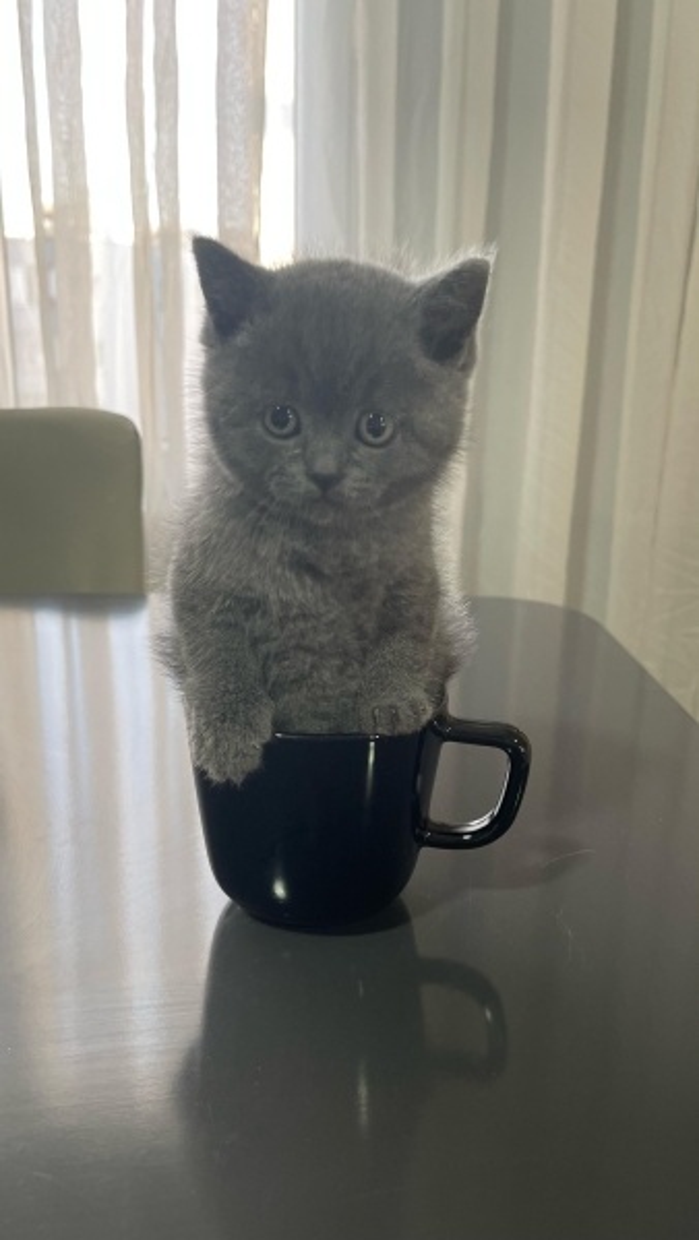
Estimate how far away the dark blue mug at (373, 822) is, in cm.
48.0
